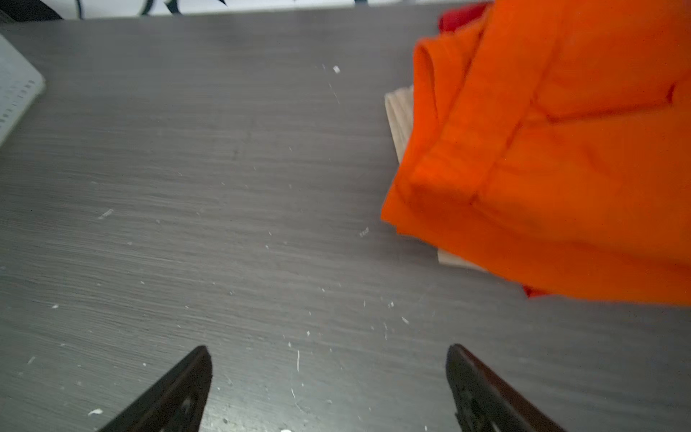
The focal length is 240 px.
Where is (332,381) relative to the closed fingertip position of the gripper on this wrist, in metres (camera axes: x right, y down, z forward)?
(0.003, 0.091, 0.130)

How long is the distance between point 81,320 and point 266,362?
0.237 metres

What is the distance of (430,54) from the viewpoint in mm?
196

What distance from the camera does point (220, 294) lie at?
10.40 inches

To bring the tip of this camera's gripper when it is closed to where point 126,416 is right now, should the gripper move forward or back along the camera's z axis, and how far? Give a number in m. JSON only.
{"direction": "back", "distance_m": 0.031}

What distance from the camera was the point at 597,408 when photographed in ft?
0.619

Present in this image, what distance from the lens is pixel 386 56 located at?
0.313m

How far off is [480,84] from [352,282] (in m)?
0.189

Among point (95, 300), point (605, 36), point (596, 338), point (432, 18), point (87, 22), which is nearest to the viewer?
point (605, 36)

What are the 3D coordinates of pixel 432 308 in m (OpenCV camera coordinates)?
(0.096, 0.079, 0.226)

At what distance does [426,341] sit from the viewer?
22.0 cm

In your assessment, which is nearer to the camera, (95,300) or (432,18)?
(95,300)

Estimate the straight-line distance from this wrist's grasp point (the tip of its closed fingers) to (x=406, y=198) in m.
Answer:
0.143

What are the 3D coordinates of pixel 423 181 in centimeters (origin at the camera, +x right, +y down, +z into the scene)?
(7.2, -2.6, 18.7)

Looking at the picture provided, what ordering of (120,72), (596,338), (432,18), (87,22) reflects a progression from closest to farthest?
(596,338), (432,18), (120,72), (87,22)

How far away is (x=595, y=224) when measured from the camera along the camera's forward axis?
13.9 cm

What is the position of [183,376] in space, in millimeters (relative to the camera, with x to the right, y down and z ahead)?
(-47, 48, 78)

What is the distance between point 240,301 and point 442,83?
0.879 ft

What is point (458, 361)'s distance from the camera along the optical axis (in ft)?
0.273

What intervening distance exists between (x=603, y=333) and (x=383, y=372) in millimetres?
184

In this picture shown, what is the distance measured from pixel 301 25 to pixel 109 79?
1.060 feet

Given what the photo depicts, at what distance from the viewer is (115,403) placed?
0.826 feet

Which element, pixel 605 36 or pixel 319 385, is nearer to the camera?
pixel 605 36

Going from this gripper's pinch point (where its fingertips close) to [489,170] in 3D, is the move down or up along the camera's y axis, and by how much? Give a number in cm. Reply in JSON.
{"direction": "up", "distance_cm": 8.1}

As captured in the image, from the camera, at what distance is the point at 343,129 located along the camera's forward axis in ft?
0.964

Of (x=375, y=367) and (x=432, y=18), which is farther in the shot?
(x=432, y=18)

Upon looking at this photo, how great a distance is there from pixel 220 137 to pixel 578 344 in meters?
0.423
